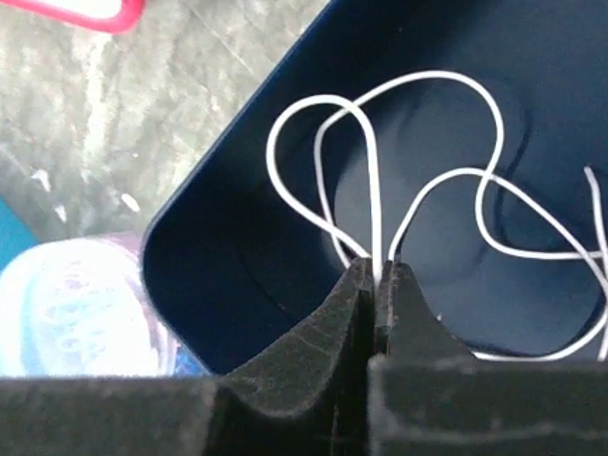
Where along the depth axis is the surface at <364, 329>, counting from the camera? Round it.

10cm or so.

Need depth of the surface at <180, 132> from the camera. Round it.

I'd say 23cm.

From this vantage point, how far off is the surface at <75, 313>? Round it.

Around 20cm.

Checking: how far is the surface at <594, 95> from my camera right now? Round it.

Depth: 17cm.

What's the straight distance from the surface at <75, 313> over to the surface at <594, 95>? Round it.

I'd say 17cm.

Report the point-to-point distance between the surface at <364, 329> and the surface at <437, 109>. Round it.

11cm

